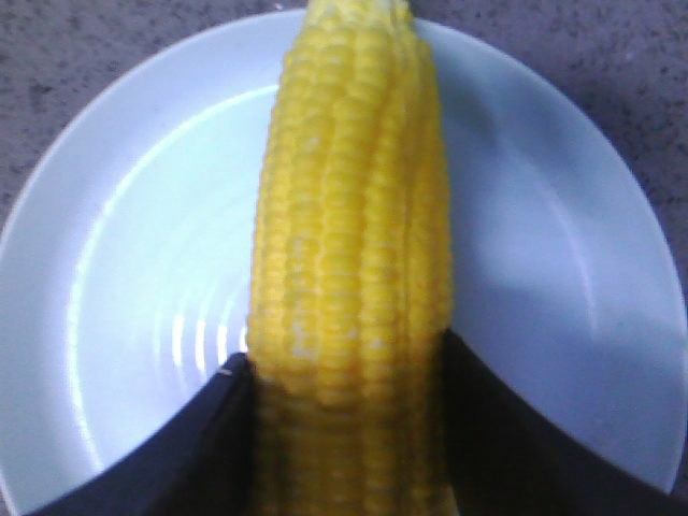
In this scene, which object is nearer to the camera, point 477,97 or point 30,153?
point 477,97

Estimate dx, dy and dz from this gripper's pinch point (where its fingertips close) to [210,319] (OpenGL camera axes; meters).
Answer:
(-0.043, 0.009, -0.046)

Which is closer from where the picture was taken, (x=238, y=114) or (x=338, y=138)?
(x=338, y=138)

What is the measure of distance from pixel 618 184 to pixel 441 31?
62 millimetres

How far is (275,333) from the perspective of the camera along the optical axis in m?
0.10

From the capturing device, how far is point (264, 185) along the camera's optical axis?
117 mm

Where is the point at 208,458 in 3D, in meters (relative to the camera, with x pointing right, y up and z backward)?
(-0.018, -0.030, -0.074)

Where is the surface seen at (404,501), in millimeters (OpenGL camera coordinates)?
(12, -46, -96)

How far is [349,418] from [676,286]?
95 millimetres

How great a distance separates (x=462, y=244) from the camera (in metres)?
0.16

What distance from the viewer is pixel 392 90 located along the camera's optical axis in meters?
0.11

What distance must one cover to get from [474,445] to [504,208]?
0.291 ft

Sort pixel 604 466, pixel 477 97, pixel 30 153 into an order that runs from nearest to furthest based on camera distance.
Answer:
pixel 604 466
pixel 477 97
pixel 30 153

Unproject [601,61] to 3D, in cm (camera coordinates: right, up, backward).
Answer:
(7.6, 5.4, -15.6)

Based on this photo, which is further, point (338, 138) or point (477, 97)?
point (477, 97)

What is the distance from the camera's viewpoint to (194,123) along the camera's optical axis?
16.2 centimetres

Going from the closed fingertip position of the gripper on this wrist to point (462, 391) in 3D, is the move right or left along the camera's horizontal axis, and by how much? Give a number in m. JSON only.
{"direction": "right", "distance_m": 0.020}

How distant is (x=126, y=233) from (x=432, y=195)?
3.97 inches

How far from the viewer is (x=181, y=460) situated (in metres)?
0.07

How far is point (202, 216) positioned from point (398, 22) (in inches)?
3.23

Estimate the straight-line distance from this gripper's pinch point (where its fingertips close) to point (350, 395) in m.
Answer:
0.02

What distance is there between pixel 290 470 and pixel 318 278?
1.38 inches

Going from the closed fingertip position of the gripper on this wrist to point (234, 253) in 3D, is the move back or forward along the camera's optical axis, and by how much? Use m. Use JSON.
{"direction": "forward", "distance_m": 0.047}

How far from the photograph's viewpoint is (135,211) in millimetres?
166

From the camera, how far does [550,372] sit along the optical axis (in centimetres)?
14.9

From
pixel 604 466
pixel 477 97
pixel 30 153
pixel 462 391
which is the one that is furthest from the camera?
pixel 30 153

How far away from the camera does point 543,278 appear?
14.8 cm
